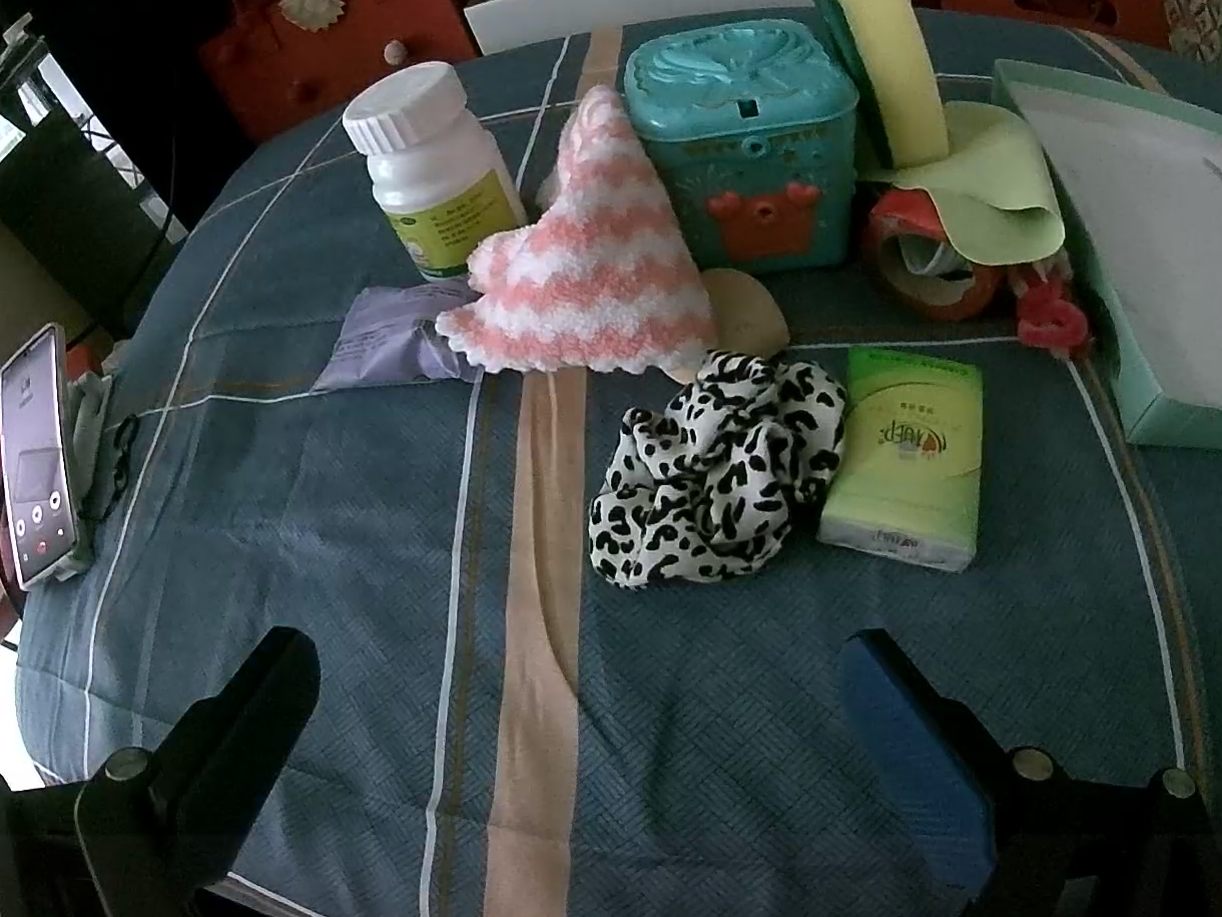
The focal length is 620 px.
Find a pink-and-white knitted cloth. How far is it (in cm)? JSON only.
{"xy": [577, 261], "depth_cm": 18.9}
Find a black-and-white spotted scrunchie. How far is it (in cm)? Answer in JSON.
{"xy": [712, 470], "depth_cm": 18.4}
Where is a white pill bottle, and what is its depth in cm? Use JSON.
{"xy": [433, 168], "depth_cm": 24.9}
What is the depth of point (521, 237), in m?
0.23
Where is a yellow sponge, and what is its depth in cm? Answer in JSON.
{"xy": [888, 60], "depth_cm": 17.1}
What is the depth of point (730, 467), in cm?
18.1
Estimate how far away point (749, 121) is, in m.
0.19
